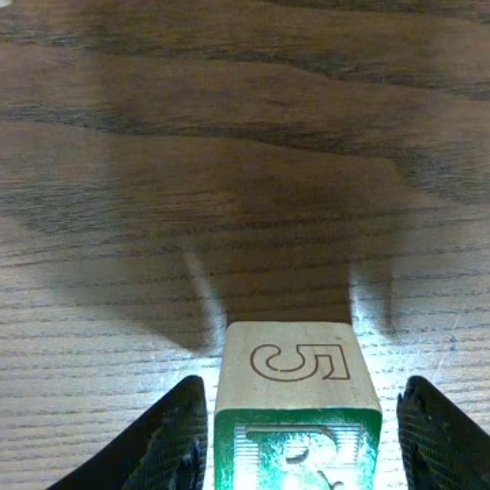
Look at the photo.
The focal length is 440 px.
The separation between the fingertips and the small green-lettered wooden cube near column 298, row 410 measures 0.02 metres.
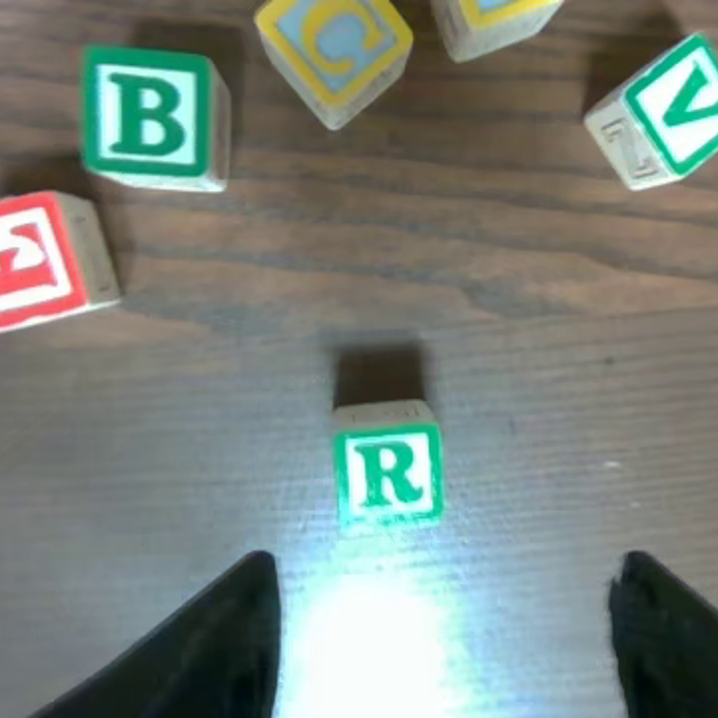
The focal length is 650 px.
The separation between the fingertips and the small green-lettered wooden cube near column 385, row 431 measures 0.09 metres.
